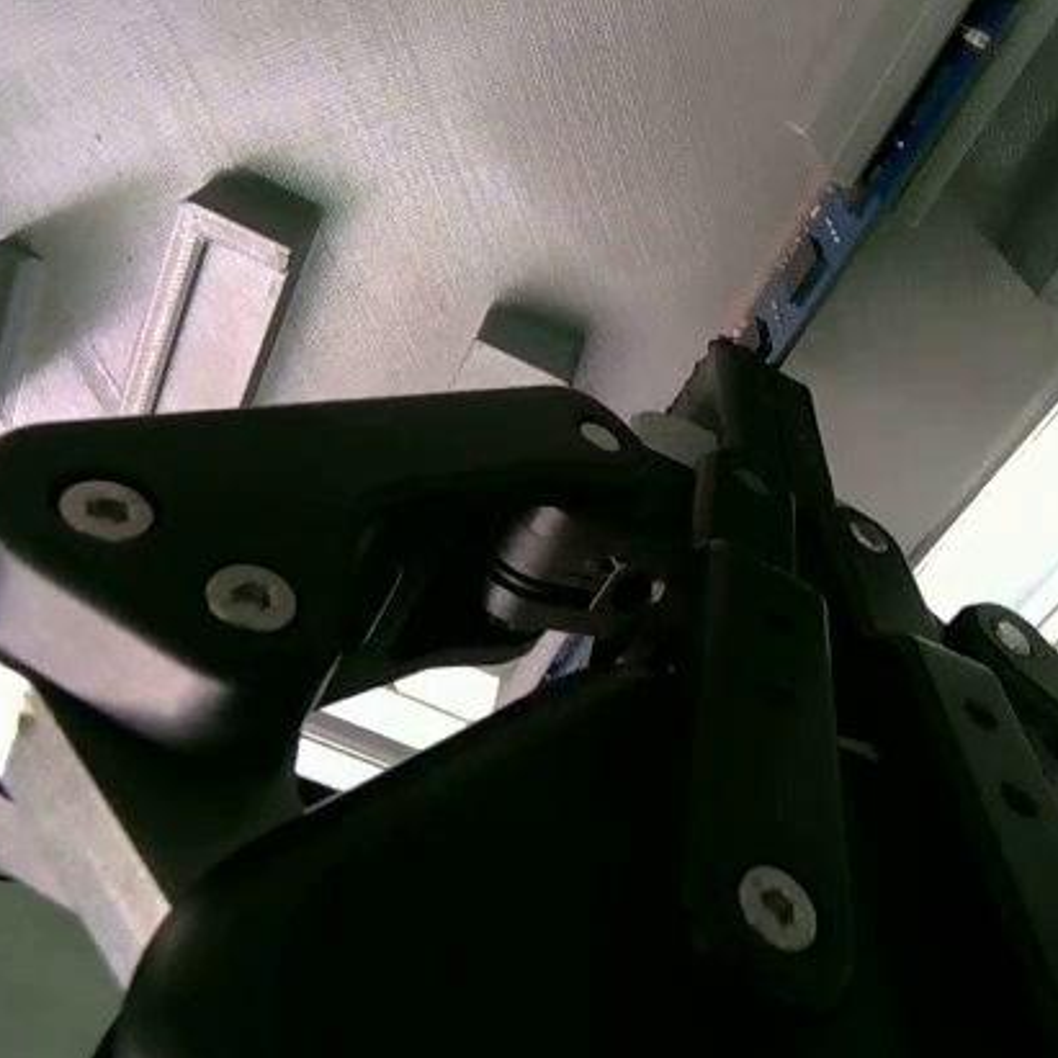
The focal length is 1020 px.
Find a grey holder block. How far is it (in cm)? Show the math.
Position in the image: (245, 232)
Edges: (159, 283), (276, 328)
Size in pixels = √((276 - 159)² + (328 - 283)²) = 125 px
Physical size ≈ 1.8 cm
Distance = focal length · physical size / size in pixels = 1020 · 1.8 / 125 = 14.7 cm
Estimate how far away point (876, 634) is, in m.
0.108
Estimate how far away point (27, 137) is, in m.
0.156
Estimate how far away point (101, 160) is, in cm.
15.8
